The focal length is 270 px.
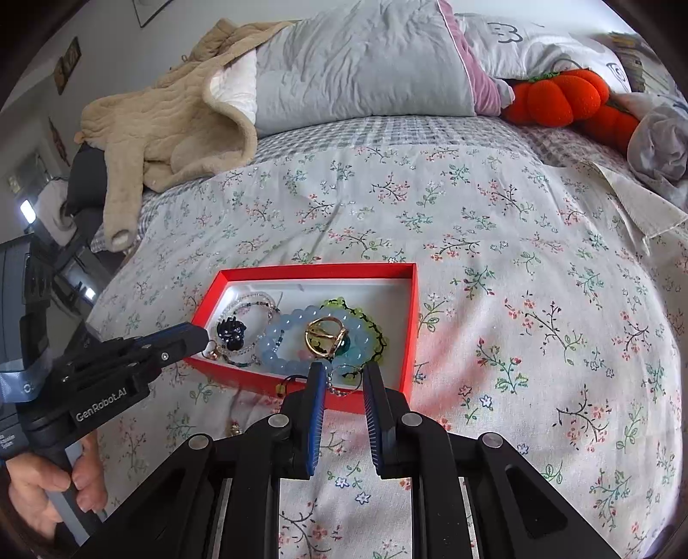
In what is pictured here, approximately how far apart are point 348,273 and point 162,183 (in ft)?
2.861

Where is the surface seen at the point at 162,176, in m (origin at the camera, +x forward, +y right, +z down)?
(0.701, -0.651, -0.450)

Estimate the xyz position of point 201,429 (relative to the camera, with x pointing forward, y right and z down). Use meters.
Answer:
(0.195, -0.131, 0.115)

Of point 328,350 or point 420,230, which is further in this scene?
point 420,230

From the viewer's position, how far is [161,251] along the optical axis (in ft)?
1.419

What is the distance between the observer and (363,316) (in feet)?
0.579

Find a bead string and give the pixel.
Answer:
(284,384)

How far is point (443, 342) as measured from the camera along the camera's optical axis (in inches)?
7.62

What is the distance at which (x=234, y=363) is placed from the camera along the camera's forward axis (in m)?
0.187

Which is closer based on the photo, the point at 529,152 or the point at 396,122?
the point at 529,152

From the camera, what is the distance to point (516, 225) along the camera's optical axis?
0.873ft

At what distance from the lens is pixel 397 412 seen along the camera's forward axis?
0.082m

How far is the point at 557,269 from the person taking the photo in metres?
0.198

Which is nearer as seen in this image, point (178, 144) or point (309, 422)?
point (309, 422)

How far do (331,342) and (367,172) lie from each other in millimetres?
293

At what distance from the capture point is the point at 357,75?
0.449 m

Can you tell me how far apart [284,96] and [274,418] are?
74.8cm

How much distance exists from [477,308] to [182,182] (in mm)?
744
